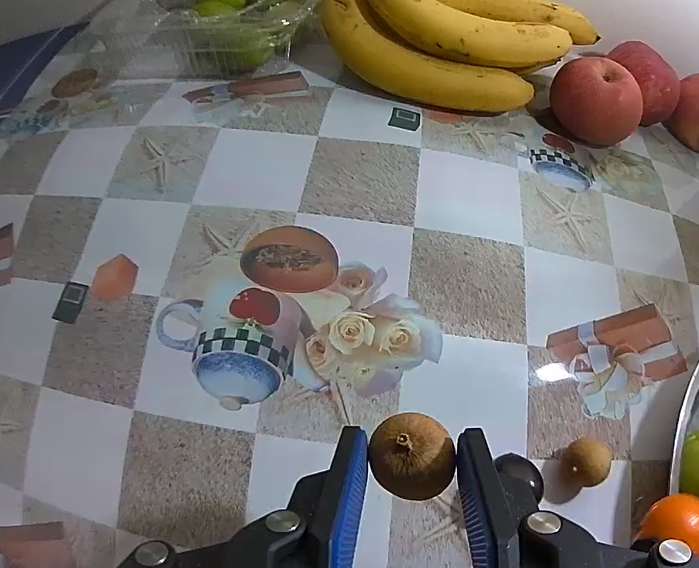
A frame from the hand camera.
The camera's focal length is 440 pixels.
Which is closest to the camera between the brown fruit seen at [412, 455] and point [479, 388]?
the brown fruit seen at [412, 455]
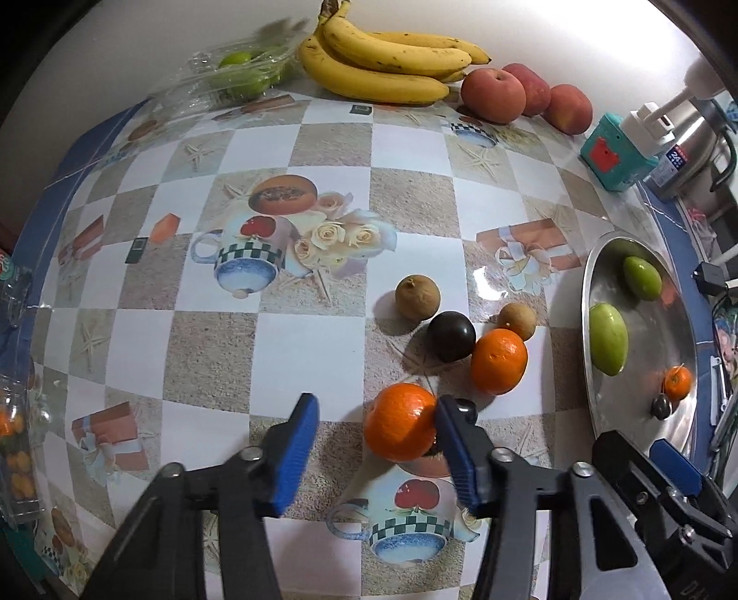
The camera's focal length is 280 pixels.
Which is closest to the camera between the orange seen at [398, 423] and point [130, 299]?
the orange seen at [398, 423]
